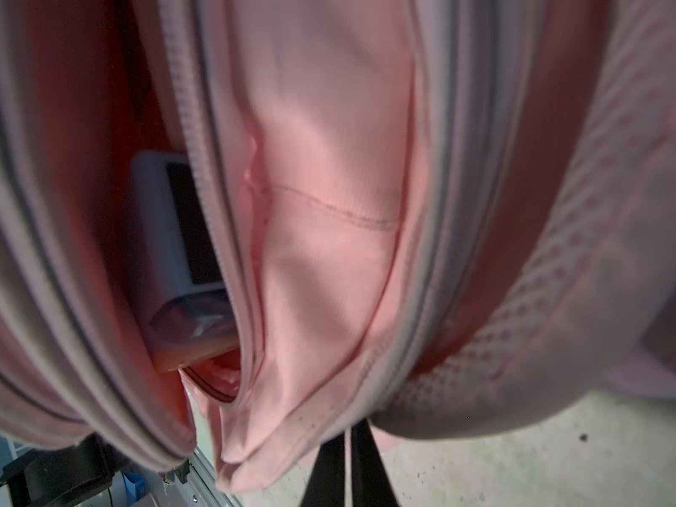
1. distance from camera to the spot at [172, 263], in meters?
0.089 meters
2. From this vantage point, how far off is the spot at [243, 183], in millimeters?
68 millimeters
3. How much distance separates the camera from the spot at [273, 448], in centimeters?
9.7 centimeters
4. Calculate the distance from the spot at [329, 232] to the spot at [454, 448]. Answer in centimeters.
12.0 centimeters
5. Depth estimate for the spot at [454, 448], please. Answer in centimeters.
12.8 centimeters
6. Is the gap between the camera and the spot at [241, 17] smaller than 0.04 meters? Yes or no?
no
